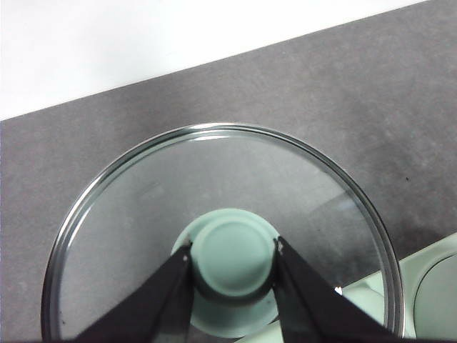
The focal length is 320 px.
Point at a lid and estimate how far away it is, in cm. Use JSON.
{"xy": [272, 185], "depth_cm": 41.8}
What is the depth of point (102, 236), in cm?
38.9
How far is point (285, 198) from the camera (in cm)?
41.5
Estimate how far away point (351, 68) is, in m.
0.529
